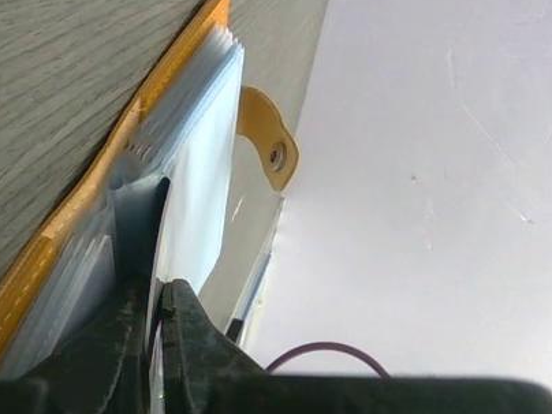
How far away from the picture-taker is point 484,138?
0.631m

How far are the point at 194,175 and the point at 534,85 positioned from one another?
0.522 metres

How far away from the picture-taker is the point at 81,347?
88 mm

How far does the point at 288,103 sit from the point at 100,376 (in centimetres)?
41.1

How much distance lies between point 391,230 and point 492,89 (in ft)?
0.595

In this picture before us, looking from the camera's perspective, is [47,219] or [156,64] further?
[156,64]

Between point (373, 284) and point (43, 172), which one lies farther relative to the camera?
point (373, 284)

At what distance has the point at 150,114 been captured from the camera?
135 mm

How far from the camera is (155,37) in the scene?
135 mm

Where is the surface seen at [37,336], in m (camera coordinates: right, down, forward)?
(-0.041, 0.023, 0.097)

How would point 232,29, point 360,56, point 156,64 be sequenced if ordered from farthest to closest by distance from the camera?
point 360,56, point 232,29, point 156,64

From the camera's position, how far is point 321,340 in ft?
2.624

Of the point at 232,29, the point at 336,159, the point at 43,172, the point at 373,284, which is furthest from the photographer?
the point at 373,284

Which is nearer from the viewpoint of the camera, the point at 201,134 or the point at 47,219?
the point at 47,219

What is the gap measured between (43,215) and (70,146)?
14 mm

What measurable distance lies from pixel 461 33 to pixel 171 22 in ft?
1.623

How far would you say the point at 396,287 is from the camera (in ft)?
2.414

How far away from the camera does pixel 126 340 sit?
9.3 centimetres

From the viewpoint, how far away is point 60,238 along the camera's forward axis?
10.7 cm

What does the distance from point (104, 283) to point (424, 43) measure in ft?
1.745

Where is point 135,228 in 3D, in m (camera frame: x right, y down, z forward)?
(-0.031, 0.005, 0.129)

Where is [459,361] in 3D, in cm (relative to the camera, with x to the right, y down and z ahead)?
(21.7, 18.8, 76.9)

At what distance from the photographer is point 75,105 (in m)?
0.104
